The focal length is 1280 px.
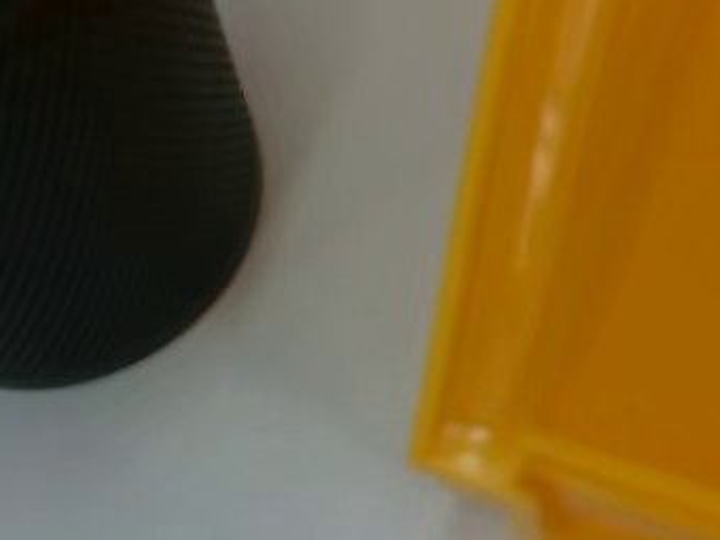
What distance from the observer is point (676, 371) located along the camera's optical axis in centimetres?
21.6

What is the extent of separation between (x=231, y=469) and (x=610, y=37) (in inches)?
4.64

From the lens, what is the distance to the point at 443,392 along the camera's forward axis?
5.80 inches

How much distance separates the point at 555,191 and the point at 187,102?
0.235ft

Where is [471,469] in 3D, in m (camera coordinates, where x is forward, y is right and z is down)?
(0.154, 0.013, 0.024)

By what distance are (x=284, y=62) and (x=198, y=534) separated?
0.299 feet

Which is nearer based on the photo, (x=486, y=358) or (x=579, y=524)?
(x=486, y=358)

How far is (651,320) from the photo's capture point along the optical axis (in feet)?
0.720

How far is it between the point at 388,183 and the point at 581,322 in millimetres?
45

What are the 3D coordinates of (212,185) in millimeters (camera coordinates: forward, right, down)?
(207, -23, -13)

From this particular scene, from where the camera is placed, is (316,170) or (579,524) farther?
(316,170)

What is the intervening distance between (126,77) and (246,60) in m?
0.085

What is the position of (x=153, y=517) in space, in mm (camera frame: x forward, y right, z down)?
(216, -35, 42)

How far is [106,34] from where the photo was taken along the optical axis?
0.511 feet

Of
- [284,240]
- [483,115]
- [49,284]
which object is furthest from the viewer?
[284,240]

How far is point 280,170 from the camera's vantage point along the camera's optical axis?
0.239 m

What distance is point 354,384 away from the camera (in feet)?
0.729

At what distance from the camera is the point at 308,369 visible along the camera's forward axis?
224 mm

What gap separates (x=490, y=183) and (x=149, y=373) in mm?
112

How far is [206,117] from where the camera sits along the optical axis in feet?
0.643

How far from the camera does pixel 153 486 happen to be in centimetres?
21.8

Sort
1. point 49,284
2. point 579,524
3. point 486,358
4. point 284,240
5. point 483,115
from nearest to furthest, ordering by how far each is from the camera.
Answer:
1. point 483,115
2. point 486,358
3. point 579,524
4. point 49,284
5. point 284,240
